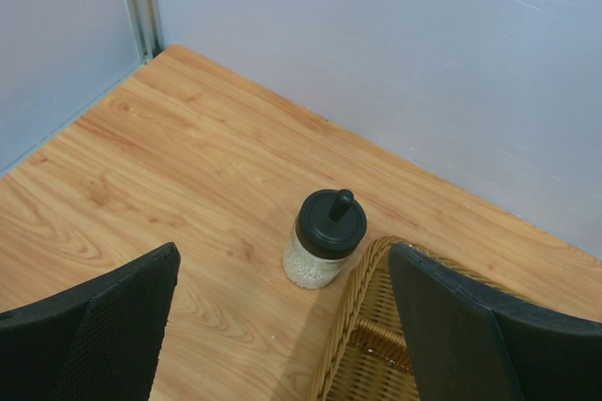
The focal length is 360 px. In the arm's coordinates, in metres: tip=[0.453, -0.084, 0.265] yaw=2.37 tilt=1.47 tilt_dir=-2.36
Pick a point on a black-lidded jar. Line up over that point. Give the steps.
Black-lidded jar: at (331, 221)
Where the gripper would land: (245, 362)
Offset right in the image ~ 0.059 m
Offset up in the image ~ 0.098 m
Image right, in the arm's axes = (cos(yaw), sin(yaw)) = (cos(2.37), sin(2.37)) = (-0.717, 0.697)
Image up, in the arm's axes = (-sin(yaw), cos(yaw)) = (-0.697, -0.717)
Move = offset right * image right + offset up * image up = 0.059 * (-0.717, 0.697) + 0.098 * (-0.697, -0.717) = (-0.111, -0.029) m
Target = tip + move = (0.453, -0.084) + (-0.111, -0.029) = (0.342, -0.113) m
Length of the move = sqrt((-0.111)**2 + (-0.029)**2) = 0.115 m
Lined up before moving (within 0.02 m)? 0.115 >= 0.02, so no
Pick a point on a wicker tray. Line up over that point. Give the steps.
Wicker tray: at (362, 372)
Where the gripper would land: (245, 362)
Offset right in the image ~ 0.117 m
Offset up in the image ~ -0.005 m
Image right, in the arm's axes = (cos(yaw), sin(yaw)) = (cos(2.37), sin(2.37)) = (-0.717, 0.697)
Image up, in the arm's axes = (-sin(yaw), cos(yaw)) = (-0.697, -0.717)
Move = offset right * image right + offset up * image up = 0.117 * (-0.717, 0.697) + (-0.005) * (-0.697, -0.717) = (-0.080, 0.085) m
Target = tip + move = (0.453, -0.084) + (-0.080, 0.085) = (0.373, 0.001) m
Length of the move = sqrt((-0.080)**2 + 0.085**2) = 0.117 m
Lined up before moving (within 0.02 m)? 0.117 >= 0.02, so no
